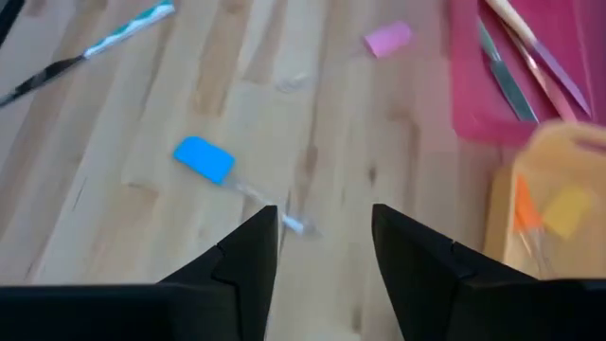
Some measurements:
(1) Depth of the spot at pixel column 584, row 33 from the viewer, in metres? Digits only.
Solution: 0.387
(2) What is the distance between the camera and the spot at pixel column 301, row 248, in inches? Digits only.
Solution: 11.9
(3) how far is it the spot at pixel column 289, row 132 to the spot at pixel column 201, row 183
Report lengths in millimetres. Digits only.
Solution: 107
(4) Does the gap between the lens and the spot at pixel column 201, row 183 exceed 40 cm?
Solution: no
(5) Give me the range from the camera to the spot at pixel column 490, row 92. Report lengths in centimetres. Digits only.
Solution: 36.2
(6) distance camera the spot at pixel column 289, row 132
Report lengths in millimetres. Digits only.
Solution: 339
